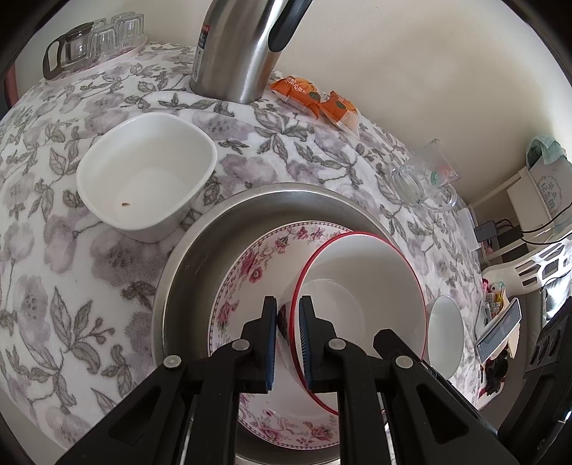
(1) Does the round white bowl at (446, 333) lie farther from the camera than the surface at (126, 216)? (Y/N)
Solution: Y
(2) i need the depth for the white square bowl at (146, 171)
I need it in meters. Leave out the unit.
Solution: 0.191
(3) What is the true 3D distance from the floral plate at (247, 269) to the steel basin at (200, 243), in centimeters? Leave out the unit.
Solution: 3.6
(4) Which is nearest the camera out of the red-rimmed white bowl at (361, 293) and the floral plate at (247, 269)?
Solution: floral plate
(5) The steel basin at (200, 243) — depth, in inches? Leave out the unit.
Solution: 5.1
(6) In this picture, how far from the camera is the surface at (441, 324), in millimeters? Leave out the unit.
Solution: 231
